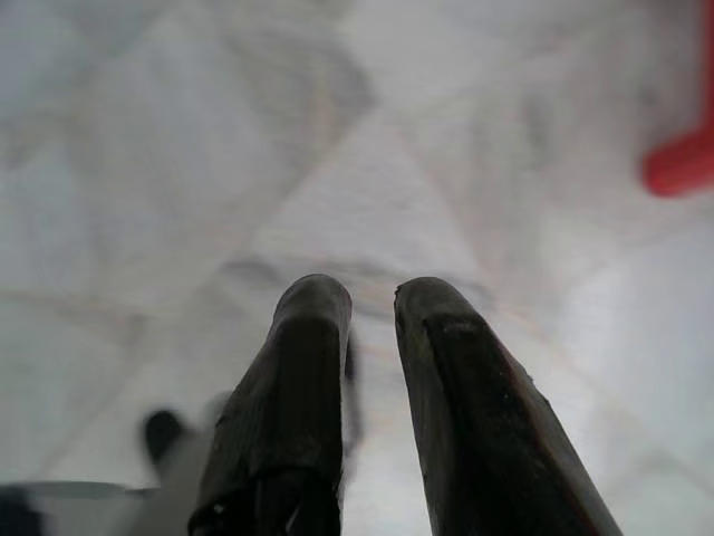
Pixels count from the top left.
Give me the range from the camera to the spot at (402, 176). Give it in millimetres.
639 millimetres

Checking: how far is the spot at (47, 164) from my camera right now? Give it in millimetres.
823 millimetres

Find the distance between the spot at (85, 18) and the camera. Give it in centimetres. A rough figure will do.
84 centimetres

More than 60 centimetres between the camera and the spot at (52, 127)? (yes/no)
yes

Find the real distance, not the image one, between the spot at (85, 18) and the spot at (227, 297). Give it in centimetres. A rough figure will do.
62 centimetres

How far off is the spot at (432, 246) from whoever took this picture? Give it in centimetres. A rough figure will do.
64 centimetres

